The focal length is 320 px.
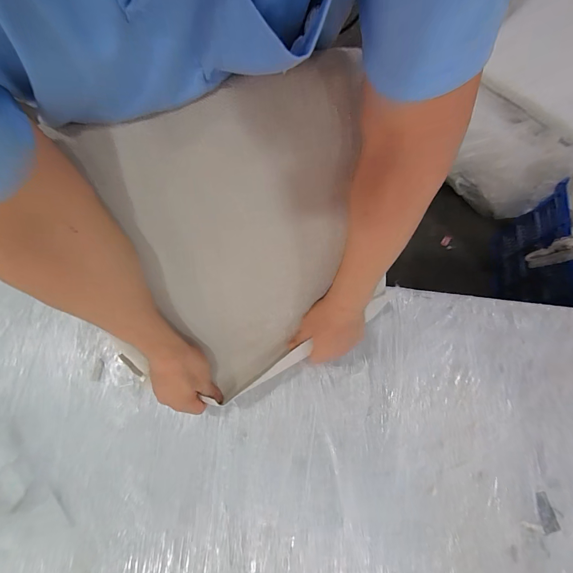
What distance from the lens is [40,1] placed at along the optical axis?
0.16 meters

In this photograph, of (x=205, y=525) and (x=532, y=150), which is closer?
(x=205, y=525)

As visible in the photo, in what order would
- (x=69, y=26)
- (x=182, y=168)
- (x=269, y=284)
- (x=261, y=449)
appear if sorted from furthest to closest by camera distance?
1. (x=261, y=449)
2. (x=269, y=284)
3. (x=182, y=168)
4. (x=69, y=26)

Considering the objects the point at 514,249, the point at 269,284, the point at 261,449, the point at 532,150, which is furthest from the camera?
the point at 514,249

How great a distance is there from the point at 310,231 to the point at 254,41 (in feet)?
0.78

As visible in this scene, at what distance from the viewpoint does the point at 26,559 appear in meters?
0.48

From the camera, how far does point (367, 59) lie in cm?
24.3

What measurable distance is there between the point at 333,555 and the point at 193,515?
218 mm

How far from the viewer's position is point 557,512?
1.565 feet

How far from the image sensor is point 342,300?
43.6 cm

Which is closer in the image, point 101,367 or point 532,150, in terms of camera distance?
point 101,367

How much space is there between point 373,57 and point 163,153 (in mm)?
209

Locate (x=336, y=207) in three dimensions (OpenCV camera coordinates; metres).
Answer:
(0.063, -0.100, 0.403)

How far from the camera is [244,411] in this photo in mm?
538

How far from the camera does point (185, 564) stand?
470 mm

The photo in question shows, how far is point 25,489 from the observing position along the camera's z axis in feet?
1.65

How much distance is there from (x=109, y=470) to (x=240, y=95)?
57.9 centimetres

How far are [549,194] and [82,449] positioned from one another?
134.5 cm

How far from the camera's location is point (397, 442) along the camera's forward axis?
514mm

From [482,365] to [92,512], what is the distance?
67.7 cm

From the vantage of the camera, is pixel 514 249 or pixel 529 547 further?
pixel 514 249

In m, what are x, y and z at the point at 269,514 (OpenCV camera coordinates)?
(-0.026, 0.351, 0.492)

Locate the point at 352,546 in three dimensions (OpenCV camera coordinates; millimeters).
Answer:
(98, 385, 471)
